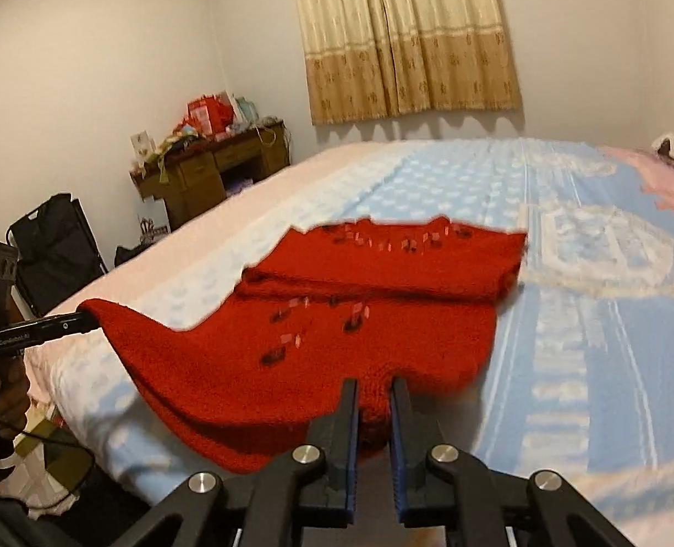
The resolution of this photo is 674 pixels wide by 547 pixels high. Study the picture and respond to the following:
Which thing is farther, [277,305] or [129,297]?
[129,297]

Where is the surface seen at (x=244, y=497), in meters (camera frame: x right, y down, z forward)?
(-0.022, 0.049, 0.061)

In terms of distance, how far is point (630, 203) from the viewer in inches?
19.31

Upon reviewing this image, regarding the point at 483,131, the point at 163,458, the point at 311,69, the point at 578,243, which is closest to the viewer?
the point at 163,458

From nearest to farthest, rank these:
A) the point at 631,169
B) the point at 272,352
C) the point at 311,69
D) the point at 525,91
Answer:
the point at 272,352, the point at 631,169, the point at 525,91, the point at 311,69

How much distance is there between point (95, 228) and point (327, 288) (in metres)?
2.14

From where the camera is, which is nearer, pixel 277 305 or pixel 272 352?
pixel 272 352

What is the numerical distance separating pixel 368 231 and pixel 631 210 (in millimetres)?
534

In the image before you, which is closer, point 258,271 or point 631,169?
point 258,271

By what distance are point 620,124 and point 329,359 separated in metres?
2.32

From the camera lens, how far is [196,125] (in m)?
2.30

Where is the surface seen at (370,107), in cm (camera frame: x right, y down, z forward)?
(21.4, -119.0, 219.3)

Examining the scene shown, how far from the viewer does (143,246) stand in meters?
1.99

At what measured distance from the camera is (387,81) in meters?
2.02

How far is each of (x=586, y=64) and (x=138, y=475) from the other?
8.227 ft

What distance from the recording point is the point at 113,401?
30.4cm

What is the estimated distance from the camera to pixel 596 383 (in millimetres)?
189

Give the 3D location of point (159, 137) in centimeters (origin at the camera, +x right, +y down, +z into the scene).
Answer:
(-136.5, -105.2, 216.3)

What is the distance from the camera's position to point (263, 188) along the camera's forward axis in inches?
44.27

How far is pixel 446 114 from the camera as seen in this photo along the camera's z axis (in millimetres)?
2024

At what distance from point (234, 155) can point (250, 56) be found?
41.81 inches

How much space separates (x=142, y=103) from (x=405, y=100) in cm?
190.3

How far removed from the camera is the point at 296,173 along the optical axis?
121.0 centimetres
